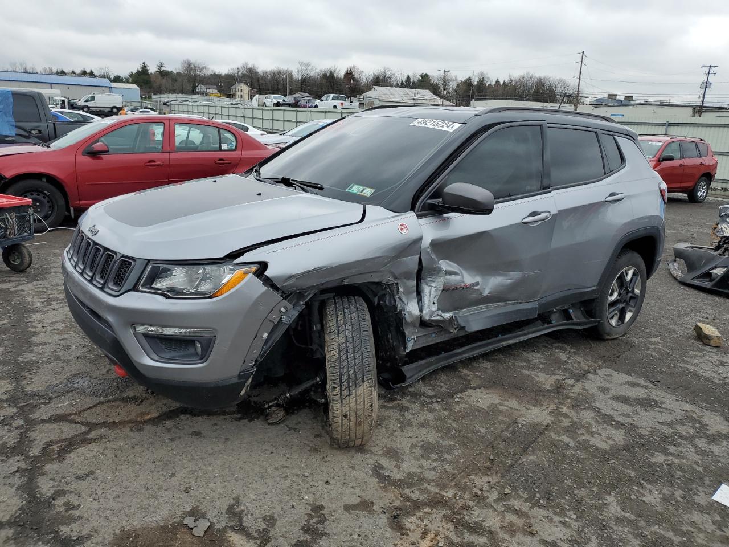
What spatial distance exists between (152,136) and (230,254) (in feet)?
20.2

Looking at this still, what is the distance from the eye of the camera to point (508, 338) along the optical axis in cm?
392

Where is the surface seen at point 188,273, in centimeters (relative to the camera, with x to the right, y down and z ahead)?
(-78, 0, 244)

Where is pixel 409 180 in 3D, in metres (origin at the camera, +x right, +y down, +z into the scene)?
(0.25, -0.53, 3.12)

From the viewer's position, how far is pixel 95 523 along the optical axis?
2.28 meters

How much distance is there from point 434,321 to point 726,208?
17.8ft

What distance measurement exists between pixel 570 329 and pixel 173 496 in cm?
329

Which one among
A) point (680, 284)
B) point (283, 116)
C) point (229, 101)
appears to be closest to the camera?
point (680, 284)

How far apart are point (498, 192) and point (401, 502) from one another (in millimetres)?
1961

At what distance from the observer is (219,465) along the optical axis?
2.71 metres

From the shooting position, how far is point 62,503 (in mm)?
2379

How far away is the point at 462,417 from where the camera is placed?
131 inches

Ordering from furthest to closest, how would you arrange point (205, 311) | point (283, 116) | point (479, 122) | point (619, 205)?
point (283, 116) → point (619, 205) → point (479, 122) → point (205, 311)

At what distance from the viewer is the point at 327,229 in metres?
2.69

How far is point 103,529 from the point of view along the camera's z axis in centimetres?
225

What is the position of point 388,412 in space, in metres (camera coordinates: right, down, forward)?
(0.14, 0.83, 3.29)

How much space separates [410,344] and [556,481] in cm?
102

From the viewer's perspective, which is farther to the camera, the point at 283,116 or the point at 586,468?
the point at 283,116

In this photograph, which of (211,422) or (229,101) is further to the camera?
(229,101)

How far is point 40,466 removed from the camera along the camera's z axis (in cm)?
260

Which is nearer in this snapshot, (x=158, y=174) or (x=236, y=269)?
(x=236, y=269)

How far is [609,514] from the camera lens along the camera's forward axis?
102 inches

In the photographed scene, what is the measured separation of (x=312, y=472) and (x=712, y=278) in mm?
6056
